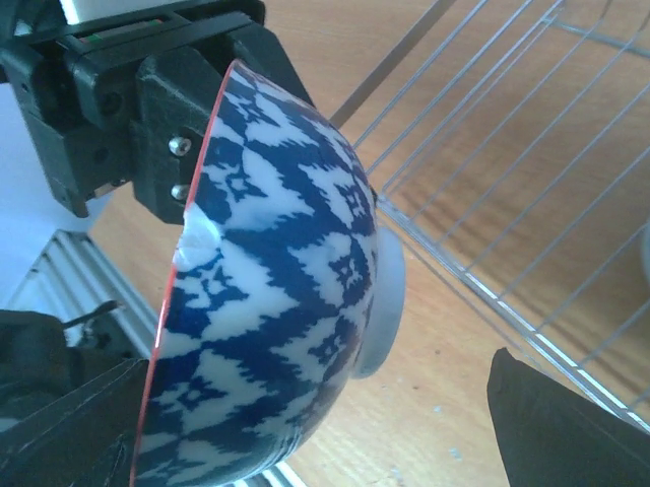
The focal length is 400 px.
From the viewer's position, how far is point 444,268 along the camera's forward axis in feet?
1.044

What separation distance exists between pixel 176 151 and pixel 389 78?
0.329 metres

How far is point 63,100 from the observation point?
0.118 meters

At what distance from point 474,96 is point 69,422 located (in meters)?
0.377

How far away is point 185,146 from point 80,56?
1.52 inches

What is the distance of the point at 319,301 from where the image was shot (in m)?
0.074

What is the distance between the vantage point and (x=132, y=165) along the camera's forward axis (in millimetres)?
149

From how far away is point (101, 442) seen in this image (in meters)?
0.073

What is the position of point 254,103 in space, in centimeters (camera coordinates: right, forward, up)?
(-1.3, 7.9, 2.7)

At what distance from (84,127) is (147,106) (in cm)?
2.0

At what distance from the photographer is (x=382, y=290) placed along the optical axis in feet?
0.341

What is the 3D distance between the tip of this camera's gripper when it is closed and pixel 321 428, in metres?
0.260

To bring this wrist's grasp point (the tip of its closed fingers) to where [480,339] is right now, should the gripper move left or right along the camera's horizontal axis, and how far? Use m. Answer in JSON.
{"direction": "right", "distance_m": 0.115}

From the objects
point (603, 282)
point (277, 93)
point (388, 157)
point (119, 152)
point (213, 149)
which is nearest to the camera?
point (213, 149)

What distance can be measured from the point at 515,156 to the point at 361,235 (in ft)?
0.938

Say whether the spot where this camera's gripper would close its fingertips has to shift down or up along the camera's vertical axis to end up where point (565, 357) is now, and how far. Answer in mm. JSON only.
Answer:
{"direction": "down", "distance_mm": 43}

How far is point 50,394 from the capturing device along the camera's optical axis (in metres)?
0.338

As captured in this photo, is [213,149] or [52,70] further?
[52,70]

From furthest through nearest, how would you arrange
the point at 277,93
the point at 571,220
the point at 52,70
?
the point at 571,220 > the point at 52,70 > the point at 277,93

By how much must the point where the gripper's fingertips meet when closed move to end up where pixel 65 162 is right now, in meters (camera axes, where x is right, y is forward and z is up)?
(-0.083, 0.032, 0.059)

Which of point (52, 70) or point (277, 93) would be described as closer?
point (277, 93)

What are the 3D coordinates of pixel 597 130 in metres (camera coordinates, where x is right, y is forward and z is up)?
(0.207, 0.297, 0.083)

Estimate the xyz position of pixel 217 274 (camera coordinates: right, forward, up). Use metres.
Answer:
(-0.016, 0.063, -0.005)

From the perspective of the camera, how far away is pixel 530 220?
0.298 metres

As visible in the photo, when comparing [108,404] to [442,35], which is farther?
[442,35]

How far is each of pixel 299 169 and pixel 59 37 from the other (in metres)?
0.091

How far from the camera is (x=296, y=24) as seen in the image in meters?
0.514
